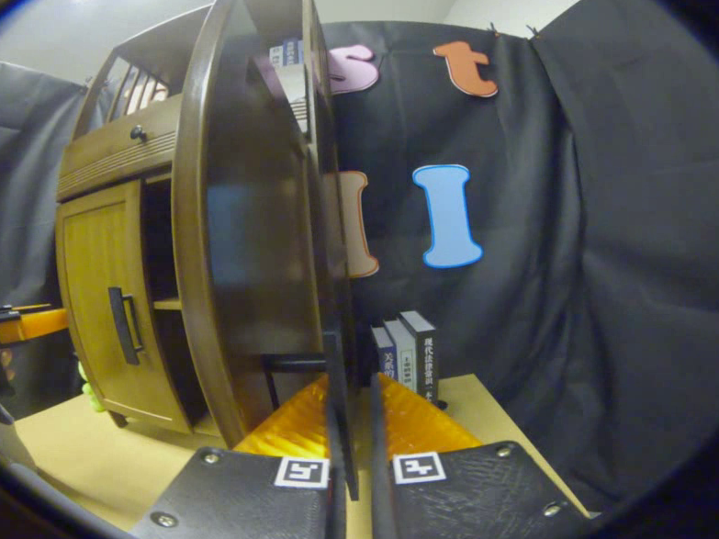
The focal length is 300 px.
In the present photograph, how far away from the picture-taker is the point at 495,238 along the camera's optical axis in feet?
1.735

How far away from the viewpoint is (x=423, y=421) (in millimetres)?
93

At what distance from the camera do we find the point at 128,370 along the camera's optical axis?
29.9cm

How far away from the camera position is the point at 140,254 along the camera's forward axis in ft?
1.004

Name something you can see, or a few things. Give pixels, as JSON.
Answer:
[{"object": "light wooden table", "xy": [83, 460]}]

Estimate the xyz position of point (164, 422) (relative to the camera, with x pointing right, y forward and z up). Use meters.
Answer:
(-0.275, 0.299, -0.257)

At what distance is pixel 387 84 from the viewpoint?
1.672 feet

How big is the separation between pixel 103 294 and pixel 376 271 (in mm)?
460

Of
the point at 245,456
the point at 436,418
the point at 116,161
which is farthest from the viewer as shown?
the point at 116,161

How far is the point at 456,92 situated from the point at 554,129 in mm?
256

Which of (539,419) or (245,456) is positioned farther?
(539,419)

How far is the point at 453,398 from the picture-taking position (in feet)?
1.462

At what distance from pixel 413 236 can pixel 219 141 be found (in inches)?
18.04

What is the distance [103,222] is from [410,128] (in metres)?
0.576

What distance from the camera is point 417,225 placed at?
1.747 feet

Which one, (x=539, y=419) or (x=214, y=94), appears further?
(x=539, y=419)

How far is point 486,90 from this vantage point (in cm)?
50.6

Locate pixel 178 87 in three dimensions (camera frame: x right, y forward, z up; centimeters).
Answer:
(-43.9, 48.1, 49.7)
